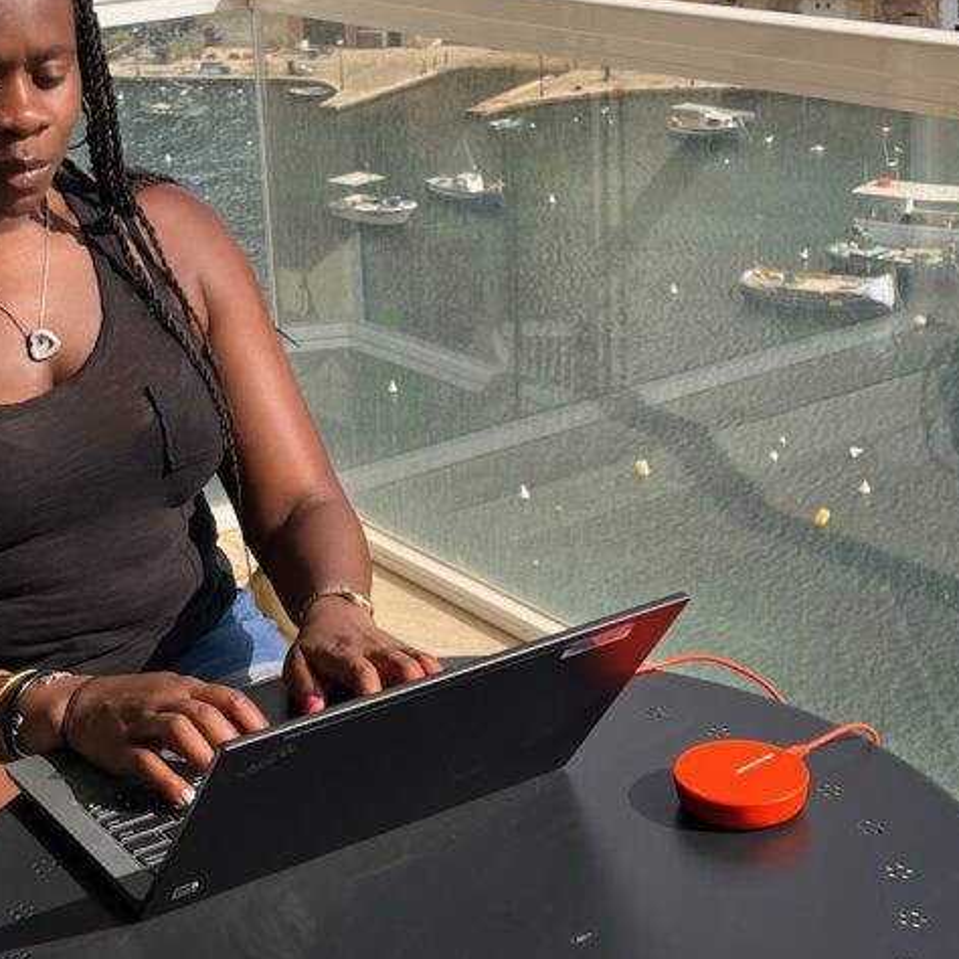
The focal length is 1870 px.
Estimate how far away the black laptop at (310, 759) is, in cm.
93.9
